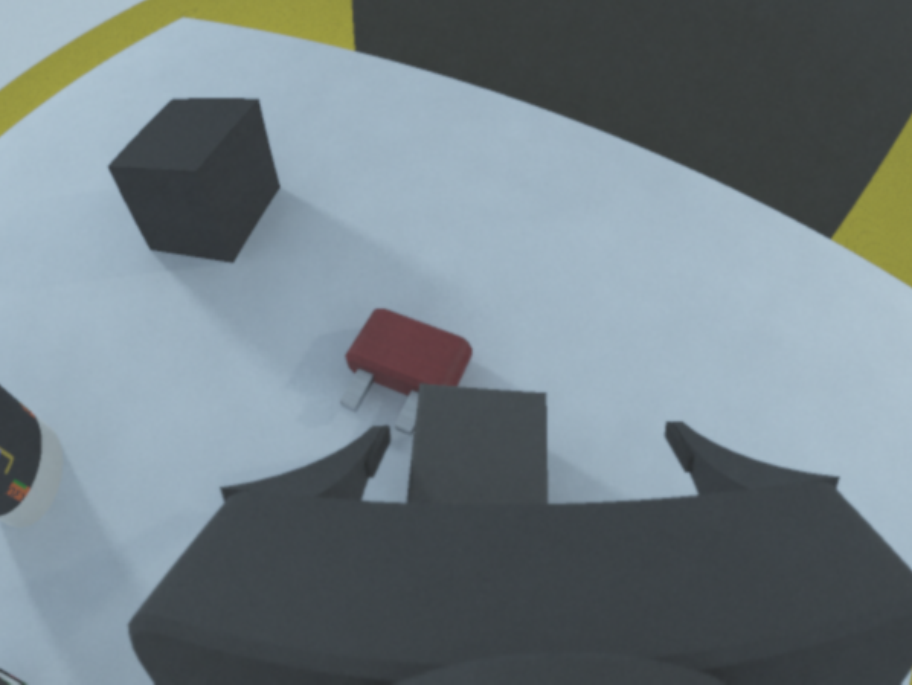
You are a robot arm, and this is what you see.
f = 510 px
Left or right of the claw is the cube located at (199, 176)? left
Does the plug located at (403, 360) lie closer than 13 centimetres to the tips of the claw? yes
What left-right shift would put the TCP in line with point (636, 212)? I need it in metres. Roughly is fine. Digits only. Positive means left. -0.06
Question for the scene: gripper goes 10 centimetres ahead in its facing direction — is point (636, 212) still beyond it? yes
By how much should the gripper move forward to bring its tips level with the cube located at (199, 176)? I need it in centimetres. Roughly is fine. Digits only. 5
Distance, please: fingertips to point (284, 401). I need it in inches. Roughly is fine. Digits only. 4
